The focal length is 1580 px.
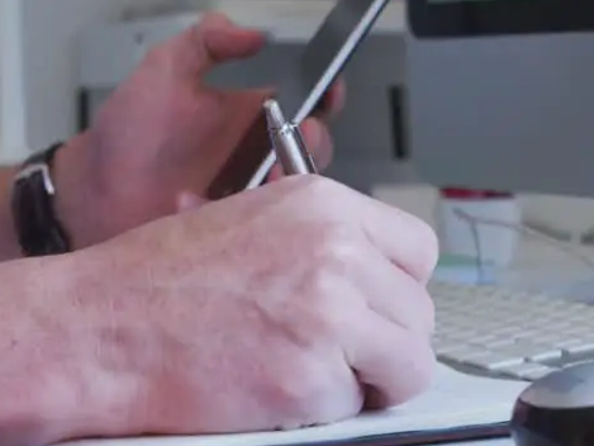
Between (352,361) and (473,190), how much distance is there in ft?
2.18

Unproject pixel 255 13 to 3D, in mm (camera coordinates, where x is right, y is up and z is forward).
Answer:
(-35, 176, 1340)

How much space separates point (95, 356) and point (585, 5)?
0.46m

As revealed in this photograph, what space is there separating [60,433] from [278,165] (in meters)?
0.30

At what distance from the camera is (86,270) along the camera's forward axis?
54 cm

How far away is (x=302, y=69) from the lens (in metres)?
0.79

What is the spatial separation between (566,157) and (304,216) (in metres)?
0.38

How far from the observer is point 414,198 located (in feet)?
4.11

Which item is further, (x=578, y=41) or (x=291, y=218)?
(x=578, y=41)

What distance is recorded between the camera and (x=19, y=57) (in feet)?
4.42

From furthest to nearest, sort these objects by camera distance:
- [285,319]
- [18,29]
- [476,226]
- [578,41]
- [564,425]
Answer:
[18,29] → [476,226] → [578,41] → [285,319] → [564,425]

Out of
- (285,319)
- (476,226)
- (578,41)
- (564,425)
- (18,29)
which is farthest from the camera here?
(18,29)

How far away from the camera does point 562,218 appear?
1334mm

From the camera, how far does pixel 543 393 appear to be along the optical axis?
452 millimetres

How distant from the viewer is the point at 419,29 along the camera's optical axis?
1033 mm

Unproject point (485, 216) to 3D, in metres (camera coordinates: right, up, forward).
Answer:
(0.13, 0.00, 1.12)

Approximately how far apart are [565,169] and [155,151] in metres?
0.23

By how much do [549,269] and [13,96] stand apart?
0.50m

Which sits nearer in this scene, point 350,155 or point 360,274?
point 360,274

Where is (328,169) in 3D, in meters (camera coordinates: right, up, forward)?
(0.03, 0.05, 1.48)

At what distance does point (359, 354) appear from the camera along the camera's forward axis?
528mm

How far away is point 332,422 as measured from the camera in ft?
1.75

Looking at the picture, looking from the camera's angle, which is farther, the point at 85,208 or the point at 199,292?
the point at 85,208
